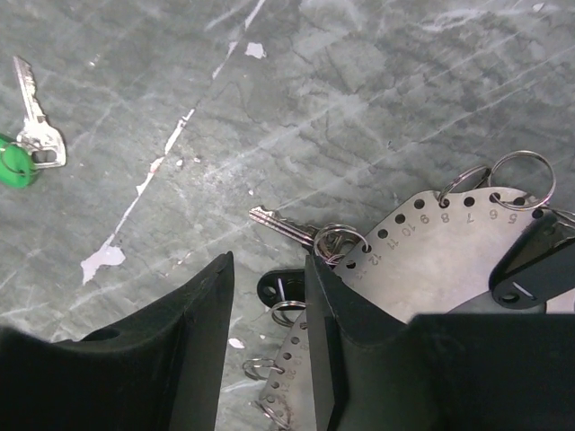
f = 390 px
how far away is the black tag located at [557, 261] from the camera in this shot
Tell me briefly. It's 0.149 meters away.
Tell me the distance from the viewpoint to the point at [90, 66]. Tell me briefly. Approximately 0.175 meters.
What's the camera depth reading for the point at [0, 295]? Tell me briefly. It's about 0.224 meters away.
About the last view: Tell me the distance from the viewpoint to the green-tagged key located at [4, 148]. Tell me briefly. Maybe 0.189 meters.
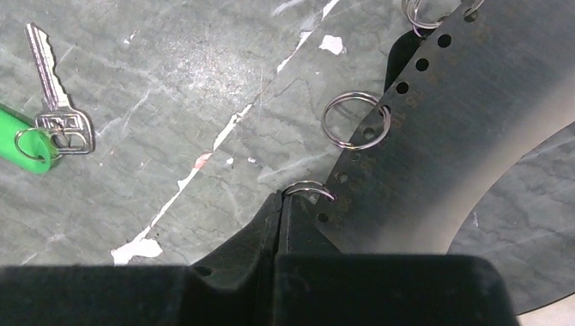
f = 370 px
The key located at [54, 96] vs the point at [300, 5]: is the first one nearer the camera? no
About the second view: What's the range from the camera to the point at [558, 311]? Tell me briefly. Maybe 0.150 meters.
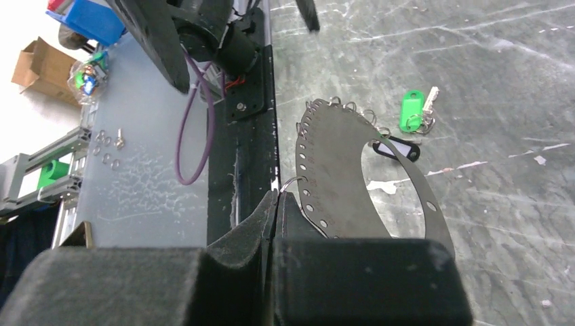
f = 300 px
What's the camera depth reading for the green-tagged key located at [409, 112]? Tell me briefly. It's about 0.310 meters away.
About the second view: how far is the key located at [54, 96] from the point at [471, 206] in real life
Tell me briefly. Just about 0.171 meters.
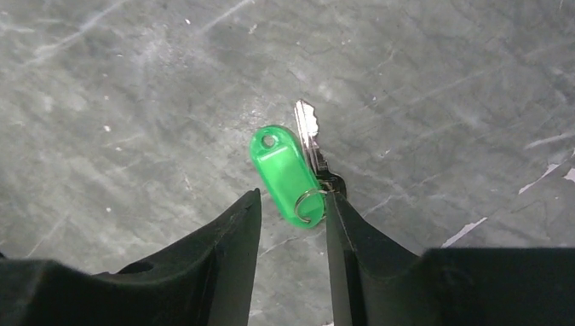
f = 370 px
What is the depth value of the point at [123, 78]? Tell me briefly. The depth is 0.175 meters.
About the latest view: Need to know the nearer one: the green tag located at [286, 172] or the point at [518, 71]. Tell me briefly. The point at [518, 71], by the look of it.
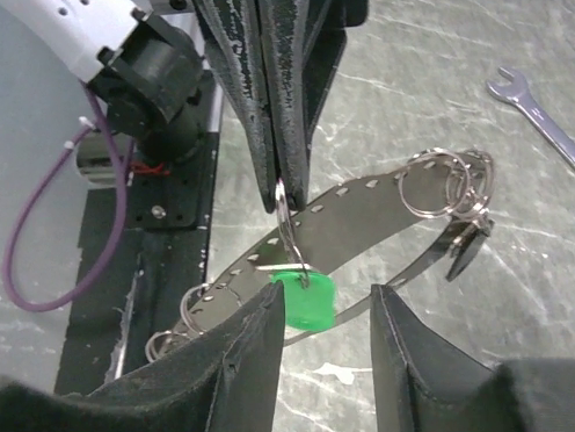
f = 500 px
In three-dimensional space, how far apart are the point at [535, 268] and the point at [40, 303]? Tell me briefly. Just about 0.447 meters.
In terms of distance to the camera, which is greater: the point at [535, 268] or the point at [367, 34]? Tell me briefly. The point at [367, 34] is deeper.
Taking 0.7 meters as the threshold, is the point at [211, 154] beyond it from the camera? no
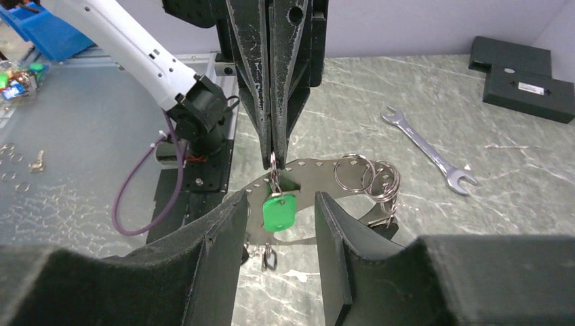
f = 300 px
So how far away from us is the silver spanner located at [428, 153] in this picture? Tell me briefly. Roughly 0.549 meters from the viewpoint.
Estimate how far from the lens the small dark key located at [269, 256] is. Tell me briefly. That's 0.450 meters.
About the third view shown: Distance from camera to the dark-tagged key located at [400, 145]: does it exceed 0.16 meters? yes
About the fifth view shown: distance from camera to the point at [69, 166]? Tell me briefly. It's 0.559 meters away.
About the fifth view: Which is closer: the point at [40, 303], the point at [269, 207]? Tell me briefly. The point at [269, 207] is closer.
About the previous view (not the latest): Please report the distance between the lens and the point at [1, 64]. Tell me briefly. It's roughly 0.642 meters from the lens.
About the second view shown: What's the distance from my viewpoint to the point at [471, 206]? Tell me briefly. The depth is 0.139 meters.
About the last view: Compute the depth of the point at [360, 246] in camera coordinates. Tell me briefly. Its depth is about 0.076 meters.
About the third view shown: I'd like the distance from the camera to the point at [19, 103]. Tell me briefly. 2.112 meters from the camera.
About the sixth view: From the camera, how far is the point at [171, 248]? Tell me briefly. It's about 0.078 meters away.
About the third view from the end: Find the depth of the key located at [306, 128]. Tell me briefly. Somewhere near 0.160 meters.
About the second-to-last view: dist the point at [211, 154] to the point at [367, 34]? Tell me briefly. Best guess: 0.244 meters.
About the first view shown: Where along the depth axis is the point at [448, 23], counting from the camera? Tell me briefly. It's 0.145 meters away.
